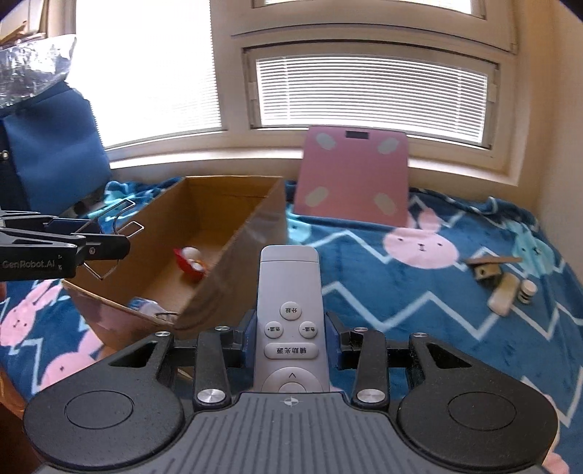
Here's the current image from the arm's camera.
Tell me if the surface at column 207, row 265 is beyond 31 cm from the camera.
Yes.
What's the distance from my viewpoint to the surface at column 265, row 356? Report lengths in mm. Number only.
121
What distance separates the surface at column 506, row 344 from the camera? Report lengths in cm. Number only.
28.6
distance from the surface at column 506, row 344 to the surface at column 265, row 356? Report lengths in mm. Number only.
375
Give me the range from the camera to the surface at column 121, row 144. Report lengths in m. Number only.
0.911
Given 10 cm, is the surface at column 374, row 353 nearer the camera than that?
Yes.
